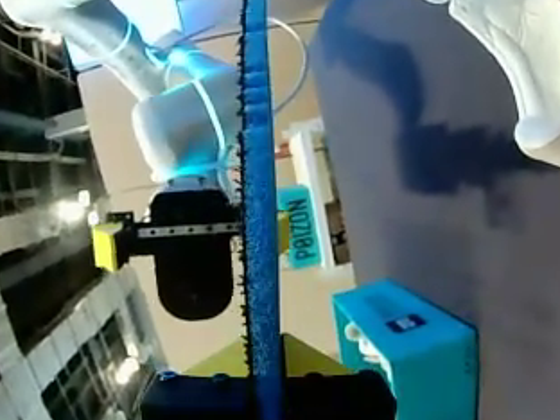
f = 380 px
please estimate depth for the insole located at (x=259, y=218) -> From where the picture was taken, the insole located at (x=259, y=218) is about 0.08m away.
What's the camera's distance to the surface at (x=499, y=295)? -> The z-distance from the camera to the surface at (x=499, y=295) is 0.41m.
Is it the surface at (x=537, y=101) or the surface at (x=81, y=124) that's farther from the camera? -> Of the surface at (x=537, y=101) and the surface at (x=81, y=124), the camera is farther from the surface at (x=81, y=124).
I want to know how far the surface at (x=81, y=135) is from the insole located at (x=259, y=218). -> The real-world distance between the surface at (x=81, y=135) and the insole located at (x=259, y=218) is approximately 7.68m.
